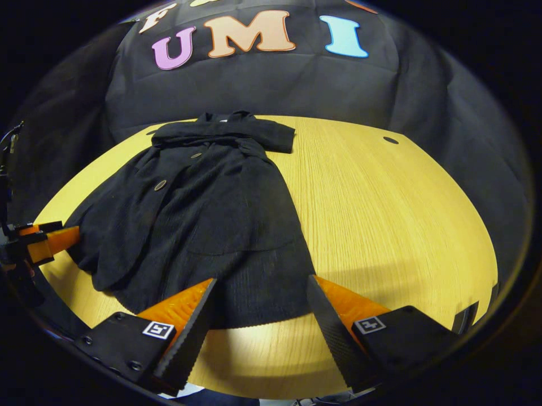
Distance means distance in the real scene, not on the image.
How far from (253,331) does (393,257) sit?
162 millimetres

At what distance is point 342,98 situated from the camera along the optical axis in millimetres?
534

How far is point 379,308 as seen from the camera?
8.1 cm

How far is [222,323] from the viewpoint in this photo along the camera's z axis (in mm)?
113

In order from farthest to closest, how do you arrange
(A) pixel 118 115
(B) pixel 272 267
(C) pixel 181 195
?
(A) pixel 118 115
(C) pixel 181 195
(B) pixel 272 267

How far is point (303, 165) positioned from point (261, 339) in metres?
0.28

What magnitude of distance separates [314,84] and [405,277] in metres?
0.68

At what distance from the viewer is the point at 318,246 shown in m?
0.18

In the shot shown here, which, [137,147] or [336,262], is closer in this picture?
[336,262]

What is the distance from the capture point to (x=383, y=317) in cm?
6.3

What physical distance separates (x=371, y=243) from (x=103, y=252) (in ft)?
1.00

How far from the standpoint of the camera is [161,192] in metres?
0.21

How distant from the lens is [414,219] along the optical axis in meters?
0.20

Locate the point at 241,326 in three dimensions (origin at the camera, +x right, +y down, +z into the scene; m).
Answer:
(-0.021, 0.108, 0.113)

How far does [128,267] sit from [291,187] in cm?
23.0

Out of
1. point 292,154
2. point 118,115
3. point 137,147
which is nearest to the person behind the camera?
point 292,154

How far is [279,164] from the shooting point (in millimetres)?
302

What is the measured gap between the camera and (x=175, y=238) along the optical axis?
0.17 m

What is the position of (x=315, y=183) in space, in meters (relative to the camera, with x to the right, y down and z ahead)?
(0.065, -0.033, 0.262)

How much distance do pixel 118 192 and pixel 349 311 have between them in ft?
1.11

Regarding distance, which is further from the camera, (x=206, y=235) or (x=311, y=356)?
(x=206, y=235)

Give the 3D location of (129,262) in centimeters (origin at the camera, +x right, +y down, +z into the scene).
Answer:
(-14.5, 6.6, 14.0)

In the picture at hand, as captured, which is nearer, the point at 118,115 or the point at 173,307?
the point at 173,307
